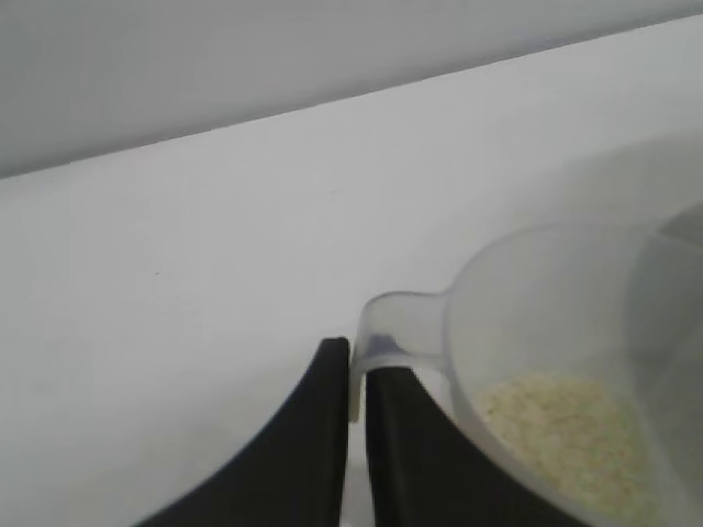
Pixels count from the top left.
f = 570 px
depth excess of the spot at (269, 186) over the spot at (276, 503) ... 22 centimeters
viewer distance to the spot at (361, 441) ... 12 centimeters
the spot at (323, 248) vs the spot at (621, 65) nearer ... the spot at (323, 248)
the spot at (177, 19) z-depth ... 31 centimeters
the spot at (250, 59) depth value ... 35 centimeters
